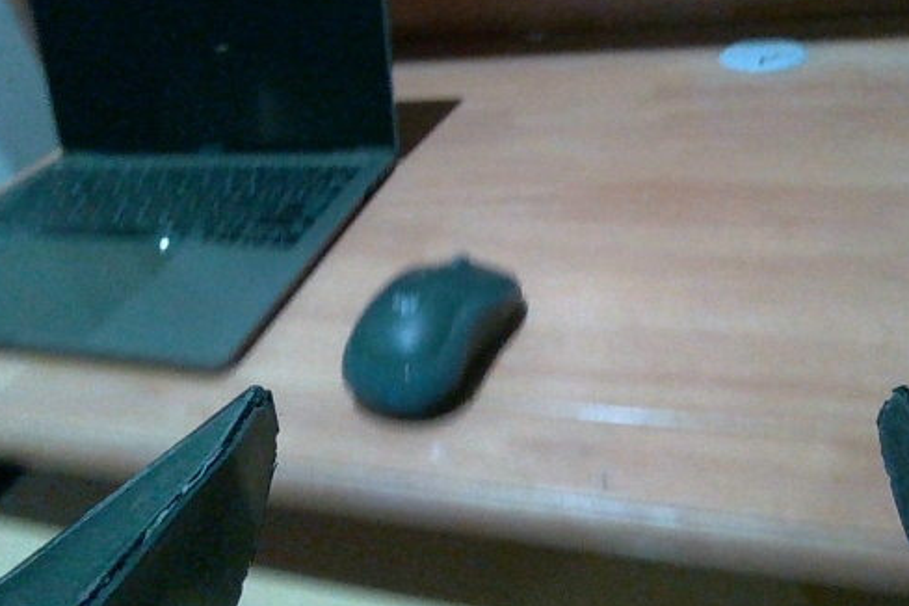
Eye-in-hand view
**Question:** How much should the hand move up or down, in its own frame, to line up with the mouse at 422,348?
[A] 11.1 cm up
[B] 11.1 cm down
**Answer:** B

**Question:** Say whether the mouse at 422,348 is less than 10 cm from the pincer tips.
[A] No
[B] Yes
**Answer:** A

